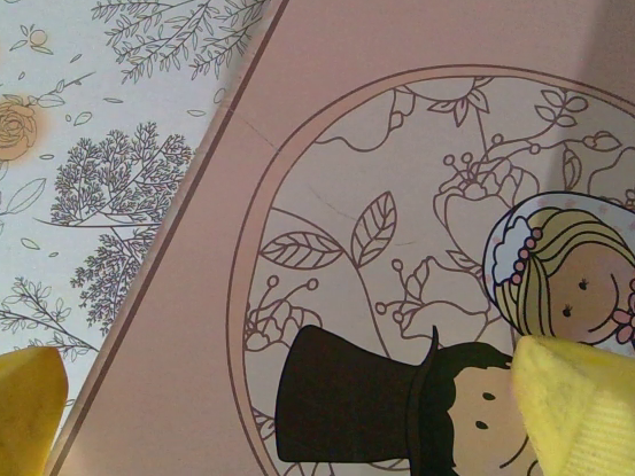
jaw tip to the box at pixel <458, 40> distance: 8.3cm.
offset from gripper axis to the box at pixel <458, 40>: 4.0cm right, 6.0cm up.
